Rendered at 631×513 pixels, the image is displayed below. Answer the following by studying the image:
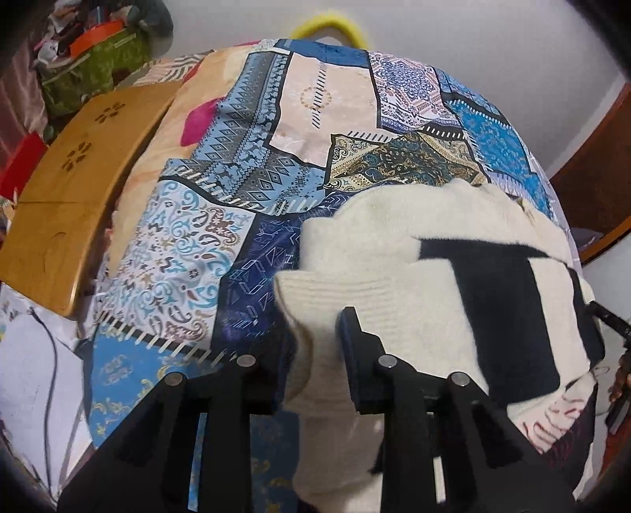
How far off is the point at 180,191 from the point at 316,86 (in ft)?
1.015

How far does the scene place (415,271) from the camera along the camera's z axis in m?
0.139

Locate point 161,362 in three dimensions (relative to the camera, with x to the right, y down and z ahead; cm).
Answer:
(-11.3, 7.9, 13.9)

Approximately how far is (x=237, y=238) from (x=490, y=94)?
1715 mm

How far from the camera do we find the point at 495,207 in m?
0.191

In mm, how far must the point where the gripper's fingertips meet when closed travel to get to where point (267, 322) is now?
53

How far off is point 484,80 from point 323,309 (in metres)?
1.663

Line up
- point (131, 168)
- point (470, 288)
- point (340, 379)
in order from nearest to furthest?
point (340, 379) → point (470, 288) → point (131, 168)

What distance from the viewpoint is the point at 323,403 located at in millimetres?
96

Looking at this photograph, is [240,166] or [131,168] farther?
[131,168]

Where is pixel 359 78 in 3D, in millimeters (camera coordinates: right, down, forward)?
(83, -342, 374)

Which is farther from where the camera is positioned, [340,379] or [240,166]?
[240,166]

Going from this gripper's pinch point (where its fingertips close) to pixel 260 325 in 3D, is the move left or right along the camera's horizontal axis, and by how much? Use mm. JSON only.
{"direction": "left", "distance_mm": 40}

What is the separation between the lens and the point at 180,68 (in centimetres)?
44.9

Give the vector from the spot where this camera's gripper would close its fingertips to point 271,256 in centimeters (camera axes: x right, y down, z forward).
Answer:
(-3.4, -3.4, 5.7)

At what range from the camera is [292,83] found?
342 millimetres

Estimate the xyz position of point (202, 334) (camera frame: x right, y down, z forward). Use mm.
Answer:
(-84, 59, 158)

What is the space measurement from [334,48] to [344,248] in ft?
1.844

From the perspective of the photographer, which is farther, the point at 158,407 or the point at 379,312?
the point at 379,312

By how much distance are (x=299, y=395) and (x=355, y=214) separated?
12.2 centimetres

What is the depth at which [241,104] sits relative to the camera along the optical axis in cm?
29.4

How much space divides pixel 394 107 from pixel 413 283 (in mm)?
366

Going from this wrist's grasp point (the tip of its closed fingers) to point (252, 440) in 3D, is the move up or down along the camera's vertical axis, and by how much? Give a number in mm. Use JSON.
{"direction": "down", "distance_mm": 86}

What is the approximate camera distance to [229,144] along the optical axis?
270mm

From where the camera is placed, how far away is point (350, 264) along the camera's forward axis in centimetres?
13.8

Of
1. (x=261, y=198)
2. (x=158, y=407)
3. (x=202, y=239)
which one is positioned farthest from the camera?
(x=261, y=198)

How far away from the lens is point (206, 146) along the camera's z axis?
0.261 meters
